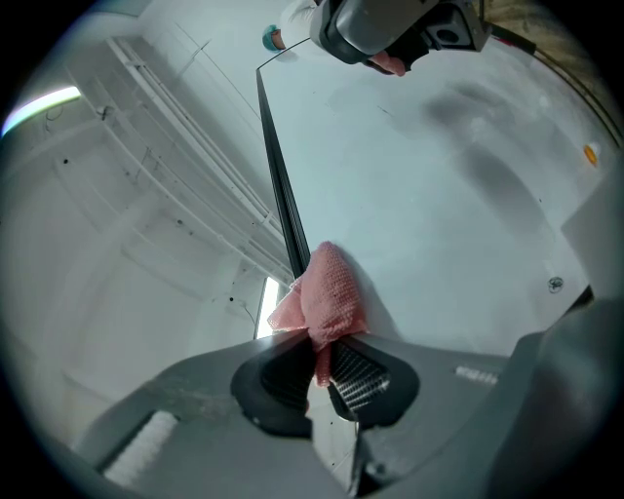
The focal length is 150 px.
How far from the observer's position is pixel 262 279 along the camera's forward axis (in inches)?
103.46

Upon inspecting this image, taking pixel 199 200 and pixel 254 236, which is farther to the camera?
pixel 254 236

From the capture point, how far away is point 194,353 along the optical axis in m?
1.206

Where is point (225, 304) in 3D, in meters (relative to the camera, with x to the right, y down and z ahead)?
(-1.258, 0.717, 1.830)

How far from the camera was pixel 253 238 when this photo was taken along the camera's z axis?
242.3 centimetres

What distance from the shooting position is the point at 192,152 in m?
1.403

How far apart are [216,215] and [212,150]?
795 mm

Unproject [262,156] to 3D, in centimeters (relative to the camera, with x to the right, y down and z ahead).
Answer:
(-71.0, -132.4, 172.4)

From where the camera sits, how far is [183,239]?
1.624 meters

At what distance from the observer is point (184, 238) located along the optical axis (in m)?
1.642

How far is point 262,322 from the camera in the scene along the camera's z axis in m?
1.291

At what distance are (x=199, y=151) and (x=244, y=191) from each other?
2.264 ft

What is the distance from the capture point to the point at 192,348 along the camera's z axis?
3.990 ft

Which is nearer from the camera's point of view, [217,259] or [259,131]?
[259,131]

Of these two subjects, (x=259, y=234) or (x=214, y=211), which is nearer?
(x=214, y=211)

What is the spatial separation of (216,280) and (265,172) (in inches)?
66.72

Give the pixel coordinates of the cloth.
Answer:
(327, 291)

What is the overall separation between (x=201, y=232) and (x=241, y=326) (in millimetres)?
1528
